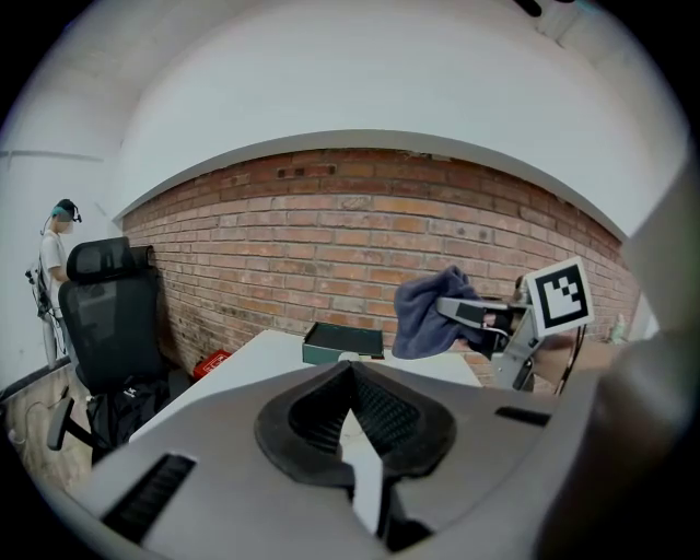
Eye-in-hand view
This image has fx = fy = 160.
Estimate depth: the point at (405,352). Use m. Answer in JSON.
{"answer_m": 0.246}
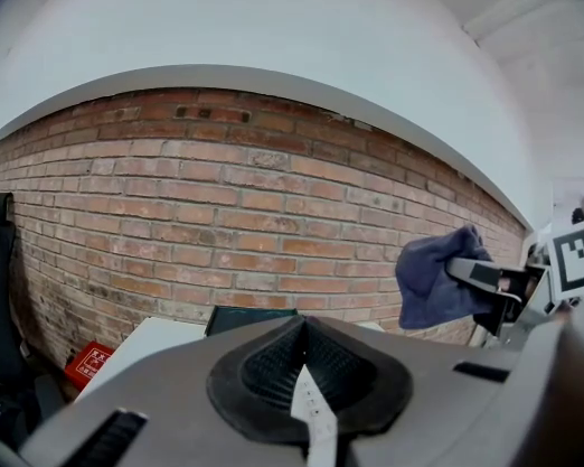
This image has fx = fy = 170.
Estimate depth: the point at (386,230). Use m. Answer in JSON.
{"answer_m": 0.538}
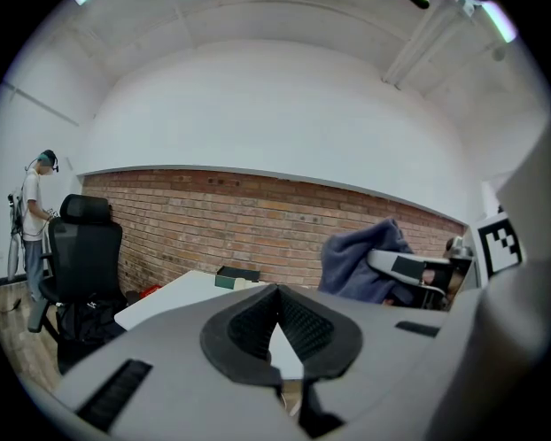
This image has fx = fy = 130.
Estimate depth: the point at (212,266). Use m. Answer in JSON.
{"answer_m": 0.834}
